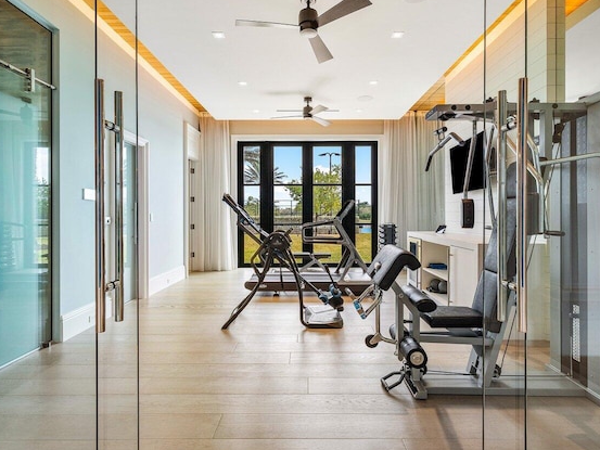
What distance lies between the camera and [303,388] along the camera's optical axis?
2.14m

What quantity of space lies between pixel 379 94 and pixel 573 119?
3.68 meters

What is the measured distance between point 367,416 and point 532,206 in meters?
1.25

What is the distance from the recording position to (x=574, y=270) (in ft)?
5.22

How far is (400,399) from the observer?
1.98 metres

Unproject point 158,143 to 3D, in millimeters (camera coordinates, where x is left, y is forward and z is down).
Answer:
(1916, 5143, -1110)

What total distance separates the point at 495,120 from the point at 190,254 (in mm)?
6189

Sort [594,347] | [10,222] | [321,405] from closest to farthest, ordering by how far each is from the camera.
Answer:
[594,347] < [321,405] < [10,222]

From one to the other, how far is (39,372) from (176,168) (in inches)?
164

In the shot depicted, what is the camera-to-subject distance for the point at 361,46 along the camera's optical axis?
3.49 meters

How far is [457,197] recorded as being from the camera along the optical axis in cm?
489

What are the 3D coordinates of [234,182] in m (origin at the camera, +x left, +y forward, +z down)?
(1.21, 6.99, -0.79)

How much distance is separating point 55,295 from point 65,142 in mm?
854

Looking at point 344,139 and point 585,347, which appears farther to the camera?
point 344,139

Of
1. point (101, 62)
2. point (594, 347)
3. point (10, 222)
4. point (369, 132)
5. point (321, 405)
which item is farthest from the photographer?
point (369, 132)

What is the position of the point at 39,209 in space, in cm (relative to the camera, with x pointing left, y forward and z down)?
(169, 249, -10)

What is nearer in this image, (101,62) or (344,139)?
(101,62)

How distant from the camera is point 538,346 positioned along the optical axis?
1.39 meters

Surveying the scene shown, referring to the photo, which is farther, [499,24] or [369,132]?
[369,132]

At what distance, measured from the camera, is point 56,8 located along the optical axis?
2.52 m

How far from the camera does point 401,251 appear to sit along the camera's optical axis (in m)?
2.05

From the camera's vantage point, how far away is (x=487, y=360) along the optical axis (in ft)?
5.50

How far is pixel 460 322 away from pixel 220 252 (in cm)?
526
